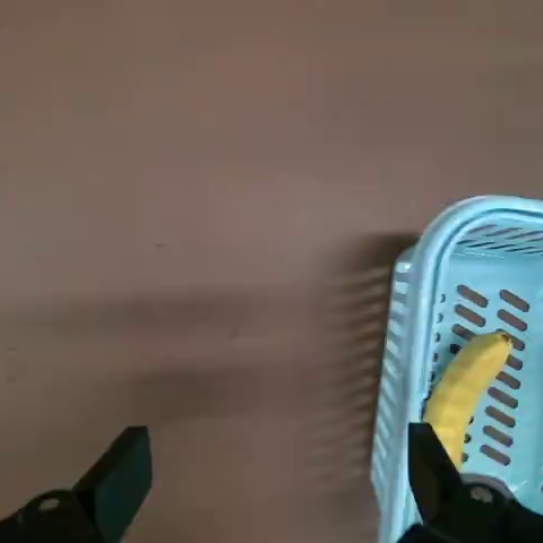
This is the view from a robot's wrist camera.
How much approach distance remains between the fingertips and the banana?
196 millimeters.

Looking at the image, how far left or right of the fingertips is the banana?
139 millimeters to the right or so.

